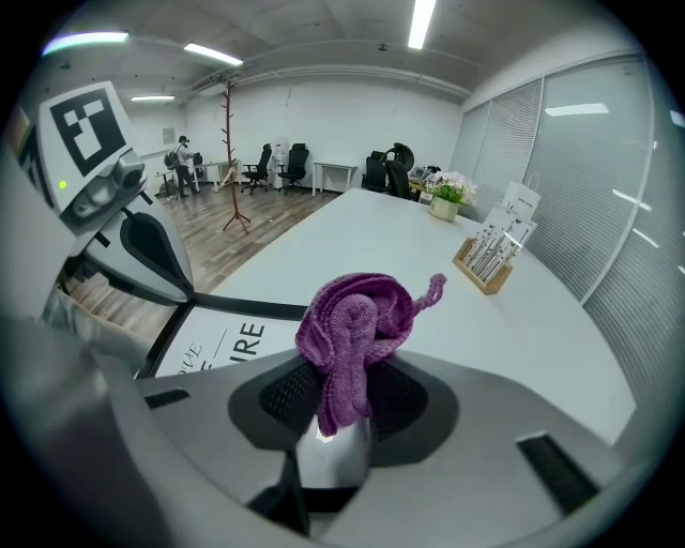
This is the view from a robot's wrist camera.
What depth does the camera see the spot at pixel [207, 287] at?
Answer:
112.2 cm
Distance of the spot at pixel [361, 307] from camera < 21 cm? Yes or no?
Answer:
Yes
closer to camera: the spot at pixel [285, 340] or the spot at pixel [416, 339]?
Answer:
The spot at pixel [285, 340]
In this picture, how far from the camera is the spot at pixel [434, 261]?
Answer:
28.7 cm
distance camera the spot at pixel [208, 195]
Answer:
313.2 cm
